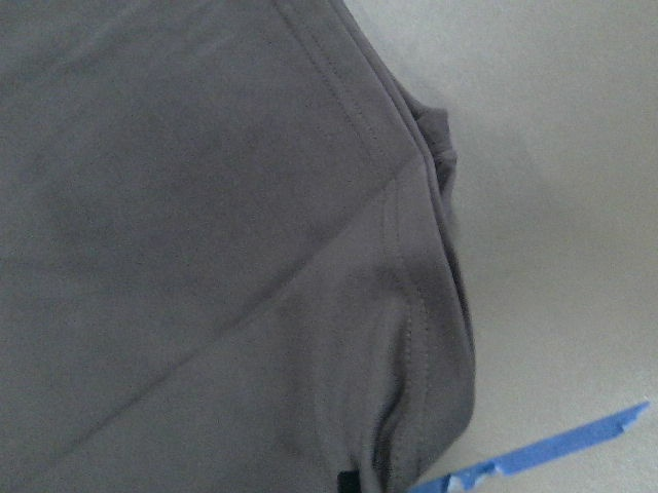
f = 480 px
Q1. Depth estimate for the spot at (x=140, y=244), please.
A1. about 10 inches

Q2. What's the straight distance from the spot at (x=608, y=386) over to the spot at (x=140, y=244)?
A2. about 9 inches

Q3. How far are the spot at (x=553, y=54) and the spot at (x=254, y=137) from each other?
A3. about 6 inches

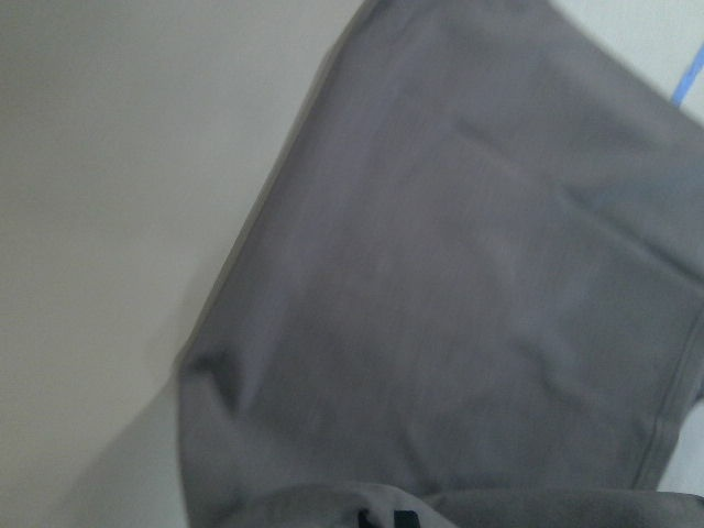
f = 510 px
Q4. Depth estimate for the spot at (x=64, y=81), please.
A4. about 9 inches

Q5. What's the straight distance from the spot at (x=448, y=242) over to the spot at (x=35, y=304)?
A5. about 9 inches

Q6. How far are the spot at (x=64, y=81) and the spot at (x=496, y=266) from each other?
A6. about 10 inches

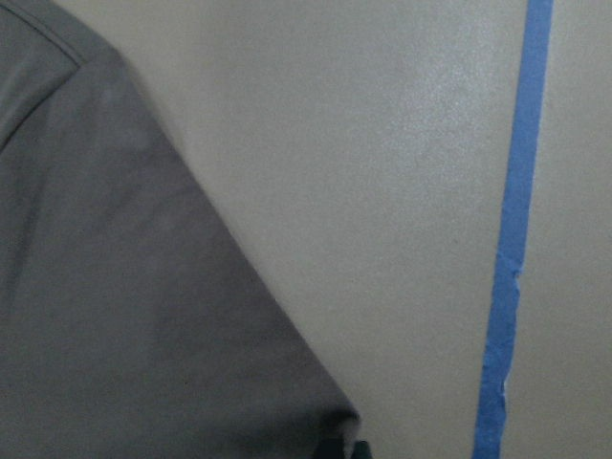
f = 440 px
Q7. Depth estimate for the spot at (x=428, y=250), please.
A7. about 7 inches

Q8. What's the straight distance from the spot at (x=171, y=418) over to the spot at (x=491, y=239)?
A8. about 5 inches

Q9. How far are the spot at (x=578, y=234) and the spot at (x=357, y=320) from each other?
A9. about 4 inches

